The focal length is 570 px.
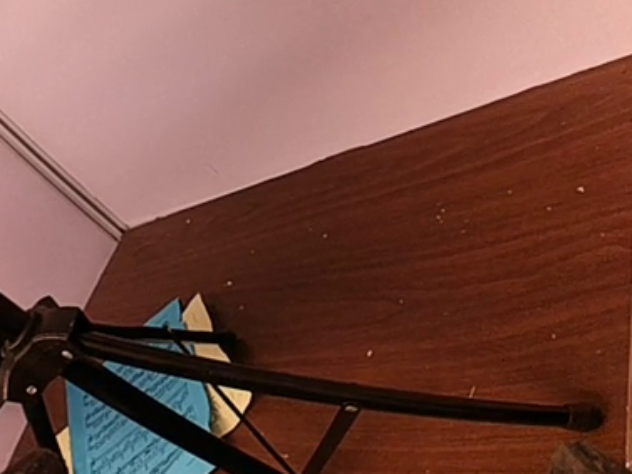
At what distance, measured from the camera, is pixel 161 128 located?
778mm

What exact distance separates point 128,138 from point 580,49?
0.633 m

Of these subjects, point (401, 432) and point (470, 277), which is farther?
point (470, 277)

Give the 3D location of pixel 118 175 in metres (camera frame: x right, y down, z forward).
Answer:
(-0.330, -0.100, 0.907)

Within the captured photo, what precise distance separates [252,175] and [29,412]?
567 mm

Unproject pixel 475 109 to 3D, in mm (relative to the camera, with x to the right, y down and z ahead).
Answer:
(176, -138, 598)

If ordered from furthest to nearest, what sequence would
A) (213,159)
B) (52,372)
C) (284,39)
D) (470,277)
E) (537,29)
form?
(213,159) → (284,39) → (537,29) → (470,277) → (52,372)

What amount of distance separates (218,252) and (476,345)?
41.2cm

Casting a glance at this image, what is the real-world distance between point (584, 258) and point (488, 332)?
0.092 meters

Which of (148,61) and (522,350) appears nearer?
(522,350)

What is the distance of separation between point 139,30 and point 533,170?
491 mm

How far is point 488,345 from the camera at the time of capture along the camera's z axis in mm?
410

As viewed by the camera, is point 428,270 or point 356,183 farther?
point 356,183

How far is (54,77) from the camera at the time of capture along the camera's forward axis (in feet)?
2.504

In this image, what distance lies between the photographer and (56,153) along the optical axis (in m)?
0.903

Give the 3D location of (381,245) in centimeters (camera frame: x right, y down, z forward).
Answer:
(6.4, 0.8, 55.6)

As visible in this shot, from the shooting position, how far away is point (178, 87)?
71.0 cm

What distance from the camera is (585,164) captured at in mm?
453

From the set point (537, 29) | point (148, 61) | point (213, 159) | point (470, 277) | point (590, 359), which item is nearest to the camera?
point (590, 359)

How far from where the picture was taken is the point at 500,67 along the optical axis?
1.827 feet

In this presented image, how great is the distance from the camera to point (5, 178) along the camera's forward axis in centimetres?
87.6

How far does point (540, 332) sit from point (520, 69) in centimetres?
29.6

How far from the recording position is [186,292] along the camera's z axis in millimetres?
719
